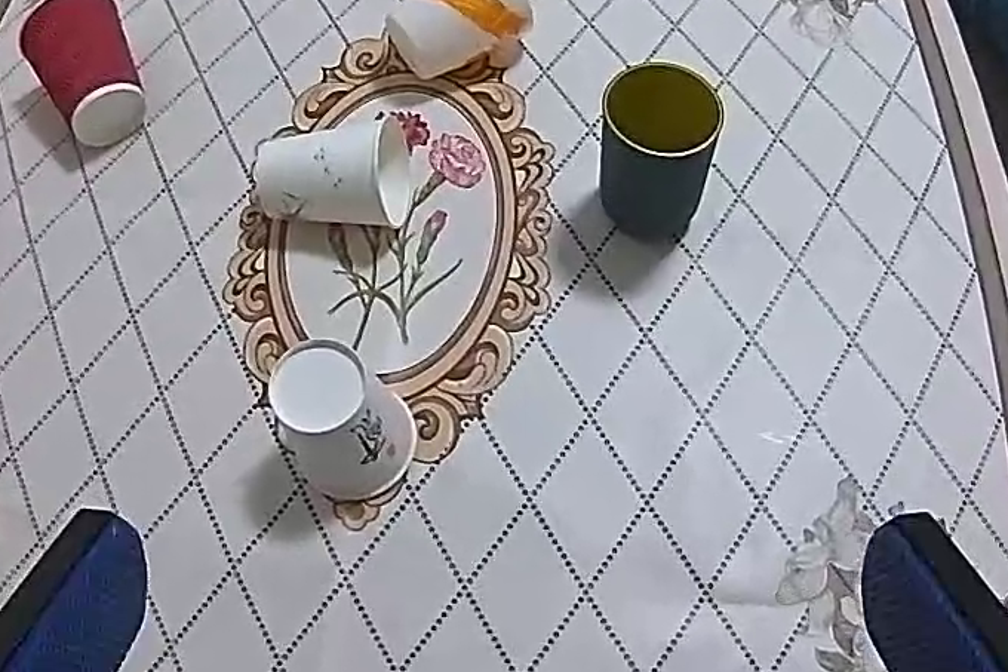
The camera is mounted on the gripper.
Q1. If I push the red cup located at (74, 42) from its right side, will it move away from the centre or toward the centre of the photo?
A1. away from the centre

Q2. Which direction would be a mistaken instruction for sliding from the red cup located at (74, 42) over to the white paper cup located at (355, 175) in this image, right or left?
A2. left

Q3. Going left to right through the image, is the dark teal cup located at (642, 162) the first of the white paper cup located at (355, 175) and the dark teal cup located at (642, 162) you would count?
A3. no

